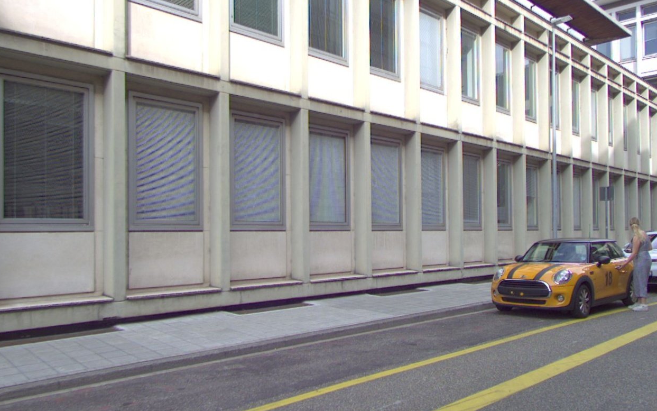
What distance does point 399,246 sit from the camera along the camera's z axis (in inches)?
527

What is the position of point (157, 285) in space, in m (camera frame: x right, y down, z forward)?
(-2.92, 1.31, 8.84)

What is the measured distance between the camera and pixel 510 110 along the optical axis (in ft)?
57.9

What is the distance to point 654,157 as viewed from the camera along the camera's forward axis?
27374 millimetres

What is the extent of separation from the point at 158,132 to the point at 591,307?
27.4 feet

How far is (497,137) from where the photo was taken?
16.4 metres

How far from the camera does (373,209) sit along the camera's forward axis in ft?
42.0

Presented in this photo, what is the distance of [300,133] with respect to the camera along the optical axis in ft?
35.7

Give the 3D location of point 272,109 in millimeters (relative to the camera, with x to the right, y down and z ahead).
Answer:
(-1146, -1878, 10724)

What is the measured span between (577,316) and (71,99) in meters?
9.69

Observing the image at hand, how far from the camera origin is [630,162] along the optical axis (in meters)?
25.7

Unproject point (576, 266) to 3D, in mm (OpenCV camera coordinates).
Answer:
(4498, 1070, 9661)

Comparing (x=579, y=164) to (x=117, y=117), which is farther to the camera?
(x=579, y=164)

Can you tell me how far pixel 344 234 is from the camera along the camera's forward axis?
12017mm

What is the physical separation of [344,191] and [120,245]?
5504mm

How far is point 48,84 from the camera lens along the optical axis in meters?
7.78

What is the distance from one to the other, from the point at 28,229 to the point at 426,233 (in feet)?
31.9

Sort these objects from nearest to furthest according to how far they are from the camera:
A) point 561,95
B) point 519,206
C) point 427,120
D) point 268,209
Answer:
1. point 268,209
2. point 427,120
3. point 519,206
4. point 561,95

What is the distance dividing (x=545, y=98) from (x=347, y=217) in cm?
1087

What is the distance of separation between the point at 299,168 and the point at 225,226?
2188 millimetres

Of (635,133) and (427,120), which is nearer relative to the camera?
(427,120)

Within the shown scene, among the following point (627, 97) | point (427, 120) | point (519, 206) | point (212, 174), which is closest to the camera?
point (212, 174)

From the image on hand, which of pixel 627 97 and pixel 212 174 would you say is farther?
pixel 627 97
